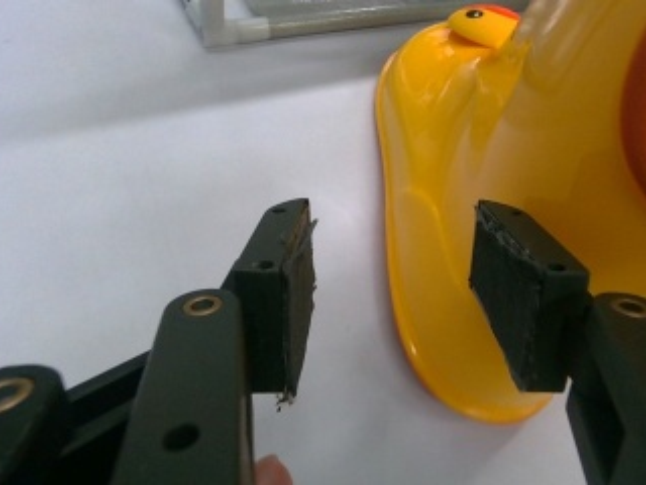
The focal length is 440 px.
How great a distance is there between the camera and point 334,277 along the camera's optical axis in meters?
0.171

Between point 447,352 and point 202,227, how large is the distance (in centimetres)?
10.2

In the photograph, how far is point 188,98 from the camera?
0.689ft

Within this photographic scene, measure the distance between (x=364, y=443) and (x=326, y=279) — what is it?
0.060m

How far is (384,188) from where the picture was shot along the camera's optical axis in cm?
20.0

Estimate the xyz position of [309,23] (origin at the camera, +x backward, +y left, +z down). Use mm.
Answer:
(-249, 7, -125)

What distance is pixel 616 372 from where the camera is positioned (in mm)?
59

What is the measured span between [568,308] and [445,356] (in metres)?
0.076

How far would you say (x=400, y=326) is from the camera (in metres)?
0.154

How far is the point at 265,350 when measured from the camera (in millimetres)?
83

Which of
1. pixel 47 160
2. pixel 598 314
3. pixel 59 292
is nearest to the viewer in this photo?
pixel 598 314

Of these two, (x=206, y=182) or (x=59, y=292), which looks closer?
(x=59, y=292)

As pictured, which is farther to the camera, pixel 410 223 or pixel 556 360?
pixel 410 223

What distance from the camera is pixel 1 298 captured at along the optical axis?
14.7 cm

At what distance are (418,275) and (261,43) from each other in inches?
6.37

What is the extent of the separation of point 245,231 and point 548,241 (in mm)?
119

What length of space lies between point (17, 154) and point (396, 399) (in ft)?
0.554

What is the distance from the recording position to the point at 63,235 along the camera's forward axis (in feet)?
0.534

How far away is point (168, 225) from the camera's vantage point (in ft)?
0.563

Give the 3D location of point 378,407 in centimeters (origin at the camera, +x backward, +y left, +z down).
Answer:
(-14.6, -1.9, 5.5)

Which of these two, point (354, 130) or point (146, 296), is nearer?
point (146, 296)

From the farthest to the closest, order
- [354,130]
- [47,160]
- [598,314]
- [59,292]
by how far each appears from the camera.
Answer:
[354,130] > [47,160] > [59,292] > [598,314]

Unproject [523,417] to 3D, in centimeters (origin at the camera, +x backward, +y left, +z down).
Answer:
(-14.8, -7.1, 6.2)
